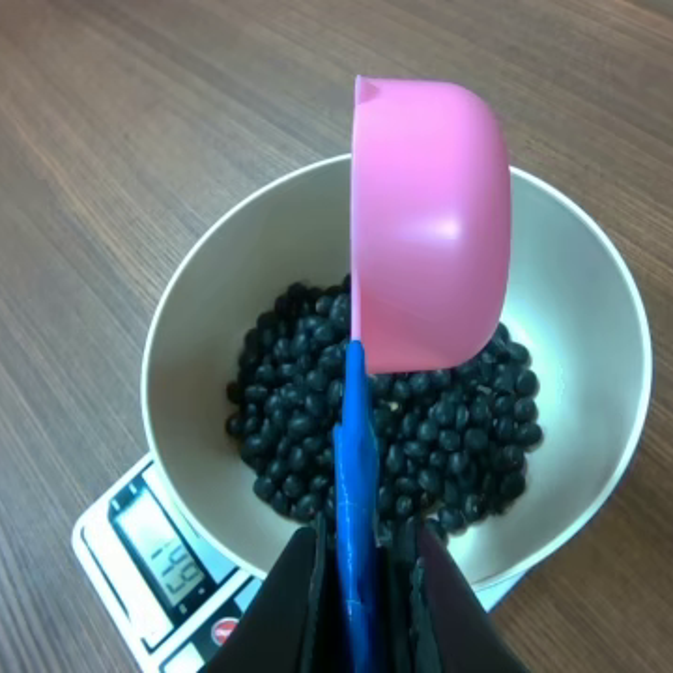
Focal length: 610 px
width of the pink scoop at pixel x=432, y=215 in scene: 35 mm
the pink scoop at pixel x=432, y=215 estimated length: 69 mm
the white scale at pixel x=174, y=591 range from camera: 254 mm
